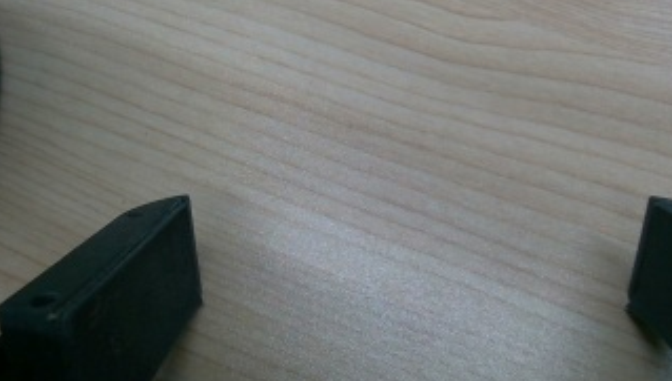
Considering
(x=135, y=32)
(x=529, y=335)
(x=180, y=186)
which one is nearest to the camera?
(x=529, y=335)

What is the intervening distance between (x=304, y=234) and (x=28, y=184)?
71 mm

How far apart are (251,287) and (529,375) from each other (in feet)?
0.204

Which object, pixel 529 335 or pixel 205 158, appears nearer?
pixel 529 335

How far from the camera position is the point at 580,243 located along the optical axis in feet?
0.339

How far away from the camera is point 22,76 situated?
13.5cm

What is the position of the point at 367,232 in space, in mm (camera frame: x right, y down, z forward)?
(8, 10, 108)

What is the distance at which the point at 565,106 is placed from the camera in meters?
0.119

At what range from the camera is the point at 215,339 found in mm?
100

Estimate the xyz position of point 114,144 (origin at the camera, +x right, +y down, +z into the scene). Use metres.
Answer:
(-0.057, -0.012, 0.123)

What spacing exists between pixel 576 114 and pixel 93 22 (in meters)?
0.143

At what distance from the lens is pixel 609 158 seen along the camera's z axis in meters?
0.112

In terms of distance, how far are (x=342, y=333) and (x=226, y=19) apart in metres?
0.098

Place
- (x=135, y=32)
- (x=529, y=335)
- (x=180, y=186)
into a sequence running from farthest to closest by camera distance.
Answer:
(x=135, y=32) > (x=180, y=186) > (x=529, y=335)

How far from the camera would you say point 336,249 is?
10.7cm

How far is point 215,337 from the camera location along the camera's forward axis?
3.95 inches

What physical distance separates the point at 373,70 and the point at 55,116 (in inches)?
3.42

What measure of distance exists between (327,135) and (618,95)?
3.18 inches

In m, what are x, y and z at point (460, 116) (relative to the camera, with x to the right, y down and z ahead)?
(0.033, -0.020, 0.120)

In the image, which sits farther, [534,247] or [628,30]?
[628,30]

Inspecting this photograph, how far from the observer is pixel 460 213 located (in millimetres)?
108

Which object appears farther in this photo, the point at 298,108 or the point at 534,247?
the point at 298,108

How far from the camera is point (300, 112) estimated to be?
0.124m
